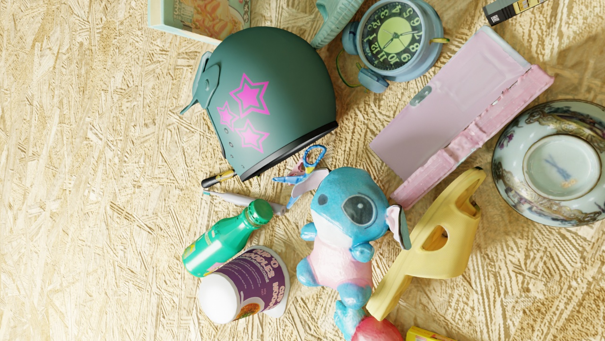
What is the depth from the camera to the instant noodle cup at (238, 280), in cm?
74.2
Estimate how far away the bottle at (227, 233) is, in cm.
78.1
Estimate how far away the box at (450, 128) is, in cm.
56.5
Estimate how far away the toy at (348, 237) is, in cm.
60.5
